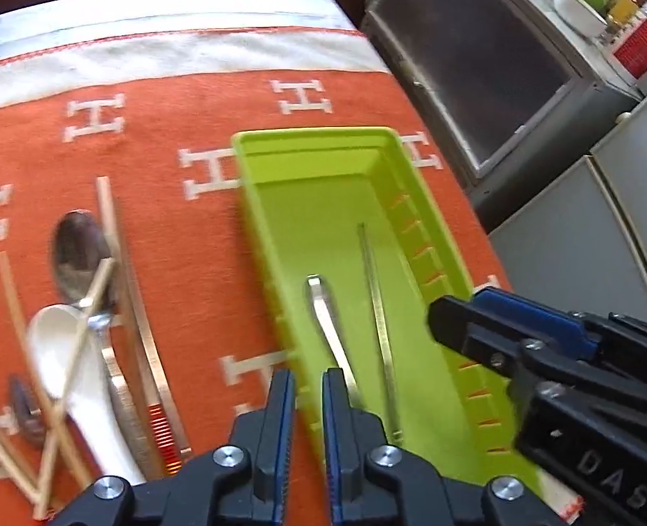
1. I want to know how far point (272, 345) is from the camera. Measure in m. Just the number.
0.224
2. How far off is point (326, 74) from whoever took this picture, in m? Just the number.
0.351
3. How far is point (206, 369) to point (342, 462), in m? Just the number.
0.148
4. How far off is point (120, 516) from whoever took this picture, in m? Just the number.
0.054
